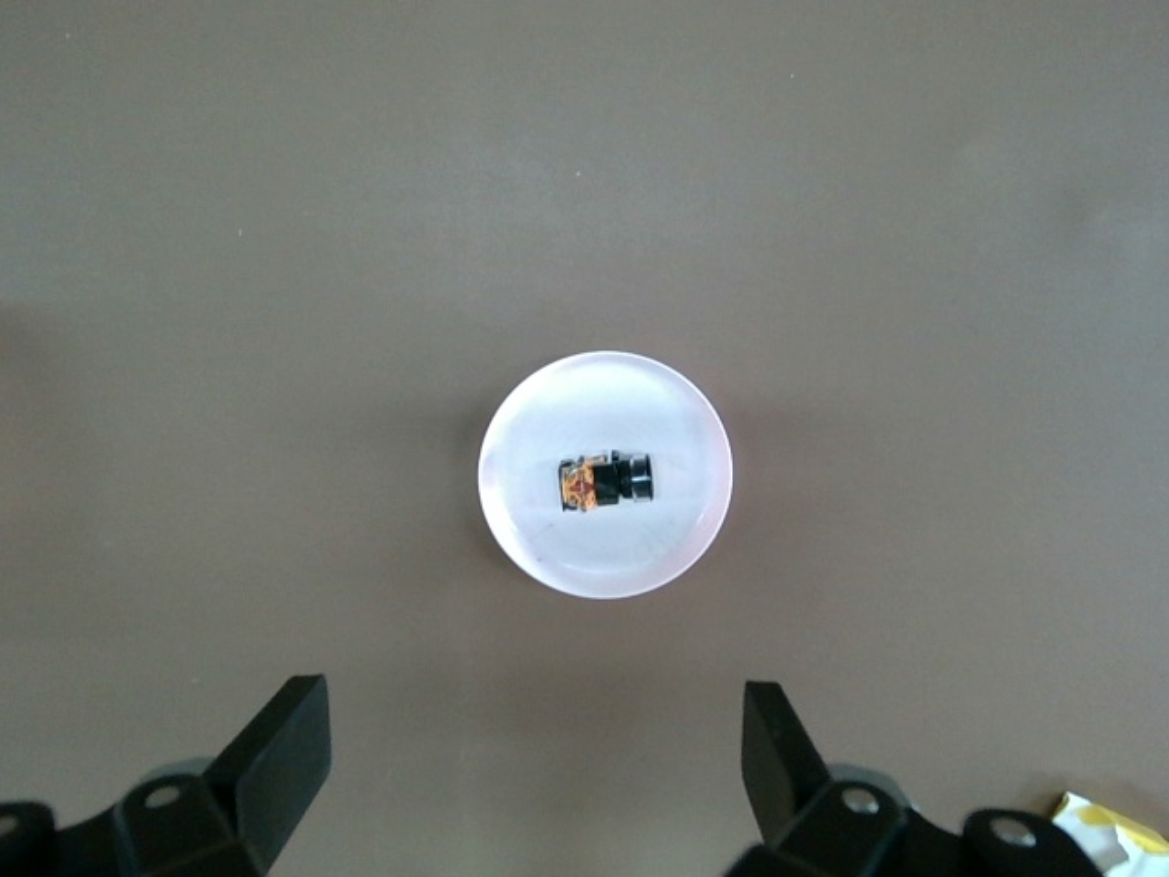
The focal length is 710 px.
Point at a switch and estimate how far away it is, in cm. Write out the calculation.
Position in the image: (605, 483)
Edge pixels: (558, 488), (651, 473)
Apparent span = sqrt((651 - 558)**2 + (488 - 473)**2) = 94 px
Physical span ~ 6.6 cm
Distance from the camera = focal length * physical span / apparent span = 710 * 6.6 / 94 = 49.9 cm
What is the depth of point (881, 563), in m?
0.549
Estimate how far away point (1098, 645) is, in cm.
56.7
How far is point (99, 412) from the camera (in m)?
0.513
